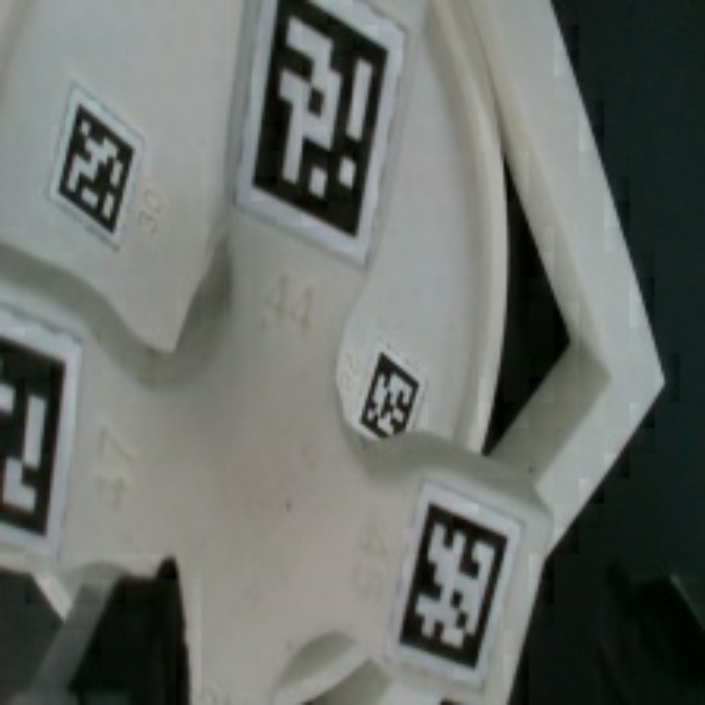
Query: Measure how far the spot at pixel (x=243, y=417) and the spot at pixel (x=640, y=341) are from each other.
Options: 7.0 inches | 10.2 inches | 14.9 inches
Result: 7.0 inches
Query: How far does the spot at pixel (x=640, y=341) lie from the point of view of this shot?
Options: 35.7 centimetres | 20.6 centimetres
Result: 20.6 centimetres
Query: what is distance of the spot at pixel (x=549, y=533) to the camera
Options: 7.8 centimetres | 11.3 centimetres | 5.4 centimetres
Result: 11.3 centimetres
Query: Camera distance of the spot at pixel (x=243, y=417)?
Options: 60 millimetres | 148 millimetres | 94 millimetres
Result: 94 millimetres
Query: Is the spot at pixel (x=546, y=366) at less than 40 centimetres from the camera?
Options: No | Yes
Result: Yes
